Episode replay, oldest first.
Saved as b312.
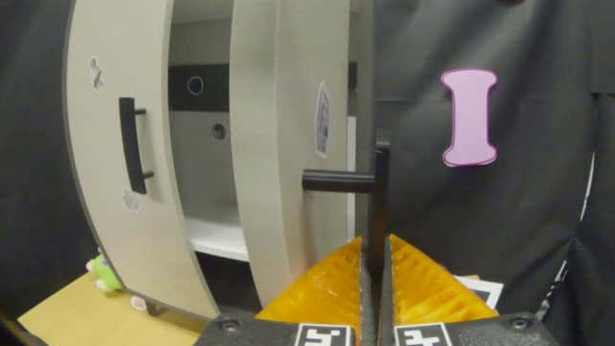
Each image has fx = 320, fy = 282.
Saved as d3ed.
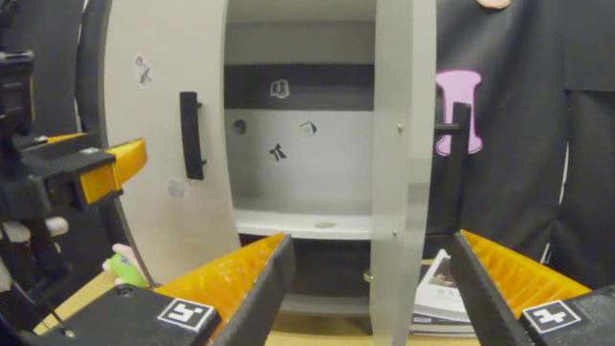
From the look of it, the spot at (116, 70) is forty-five centimetres from the camera.
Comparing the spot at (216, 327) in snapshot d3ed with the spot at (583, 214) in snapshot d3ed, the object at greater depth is the spot at (583, 214) in snapshot d3ed.
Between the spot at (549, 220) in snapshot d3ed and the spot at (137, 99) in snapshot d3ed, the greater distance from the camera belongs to the spot at (549, 220) in snapshot d3ed.
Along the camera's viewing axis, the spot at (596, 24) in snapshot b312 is fifty-two centimetres out.
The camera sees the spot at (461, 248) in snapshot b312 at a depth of ninety-three centimetres.
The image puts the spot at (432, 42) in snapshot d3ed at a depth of sixteen centimetres.
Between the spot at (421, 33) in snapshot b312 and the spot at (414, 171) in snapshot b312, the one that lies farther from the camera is the spot at (414, 171) in snapshot b312.
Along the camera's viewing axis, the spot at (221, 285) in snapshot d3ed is eleven centimetres out.
